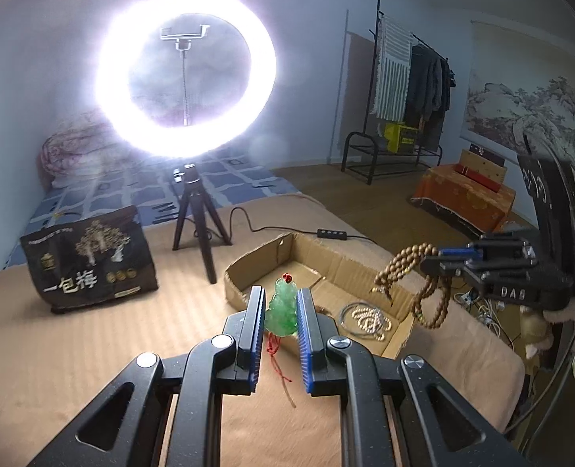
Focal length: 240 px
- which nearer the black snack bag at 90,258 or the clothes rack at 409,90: The black snack bag.
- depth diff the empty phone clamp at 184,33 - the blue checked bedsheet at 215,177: -64.2cm.
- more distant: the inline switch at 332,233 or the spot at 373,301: The inline switch at 332,233.
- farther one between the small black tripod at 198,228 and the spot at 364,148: The spot at 364,148.
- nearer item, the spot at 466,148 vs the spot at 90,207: The spot at 90,207.
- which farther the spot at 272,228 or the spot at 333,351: The spot at 272,228.
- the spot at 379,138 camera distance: 187.4cm.
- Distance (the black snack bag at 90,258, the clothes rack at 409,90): 247.7cm.
